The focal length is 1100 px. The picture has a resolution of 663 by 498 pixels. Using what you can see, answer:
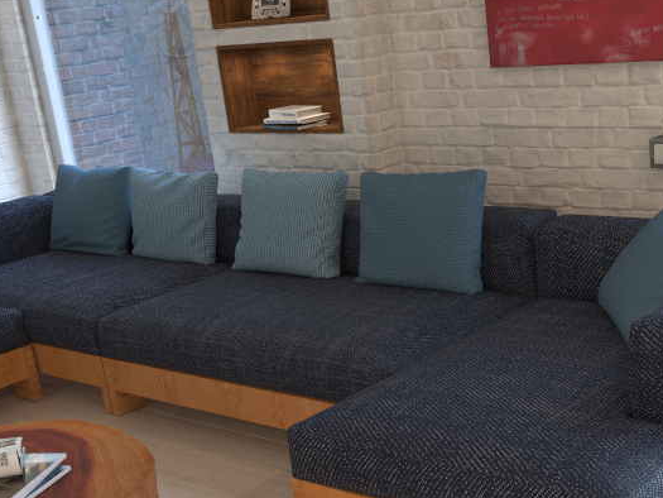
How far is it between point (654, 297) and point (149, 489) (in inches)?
56.1

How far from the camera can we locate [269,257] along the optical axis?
430 cm

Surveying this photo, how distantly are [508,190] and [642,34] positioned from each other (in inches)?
32.6

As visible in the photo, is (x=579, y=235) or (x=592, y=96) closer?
(x=579, y=235)

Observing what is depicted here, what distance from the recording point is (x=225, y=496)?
3.42 m

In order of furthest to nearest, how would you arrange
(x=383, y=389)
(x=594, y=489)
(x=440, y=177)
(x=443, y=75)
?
(x=443, y=75) > (x=440, y=177) > (x=383, y=389) > (x=594, y=489)

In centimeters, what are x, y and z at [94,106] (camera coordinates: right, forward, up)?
(-124, 608, 74)

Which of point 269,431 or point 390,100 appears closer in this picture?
point 269,431

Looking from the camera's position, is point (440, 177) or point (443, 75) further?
point (443, 75)

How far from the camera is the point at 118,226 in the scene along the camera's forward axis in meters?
5.07

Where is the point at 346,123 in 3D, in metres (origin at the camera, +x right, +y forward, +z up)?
(0.07, 4.51, 0.50)

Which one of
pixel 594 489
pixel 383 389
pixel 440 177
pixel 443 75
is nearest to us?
pixel 594 489

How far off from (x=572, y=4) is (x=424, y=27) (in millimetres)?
686

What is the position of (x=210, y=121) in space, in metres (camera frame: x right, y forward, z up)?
(-0.53, 5.07, 0.56)

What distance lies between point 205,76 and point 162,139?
32.9 inches

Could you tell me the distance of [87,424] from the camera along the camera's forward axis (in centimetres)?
293

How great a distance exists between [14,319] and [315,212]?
4.16ft

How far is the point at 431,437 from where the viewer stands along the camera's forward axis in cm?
264

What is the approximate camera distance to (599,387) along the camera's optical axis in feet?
9.07

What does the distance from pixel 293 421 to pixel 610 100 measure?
1577 mm

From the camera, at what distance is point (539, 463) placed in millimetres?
2417

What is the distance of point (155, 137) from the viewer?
19.0 feet

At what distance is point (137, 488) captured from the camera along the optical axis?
248cm
